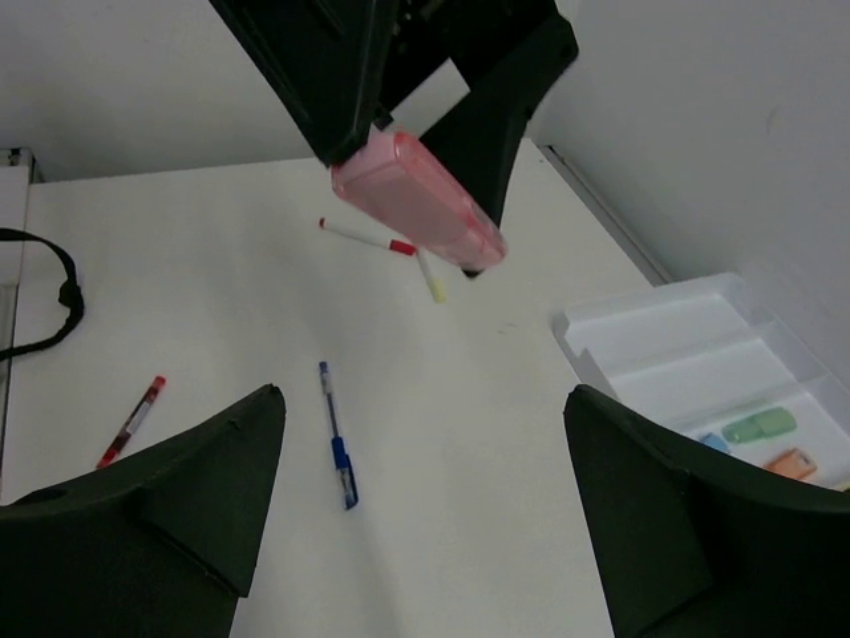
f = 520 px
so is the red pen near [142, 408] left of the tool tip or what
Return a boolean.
True
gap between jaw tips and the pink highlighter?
61 mm
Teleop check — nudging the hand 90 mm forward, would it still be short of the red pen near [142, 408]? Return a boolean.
True
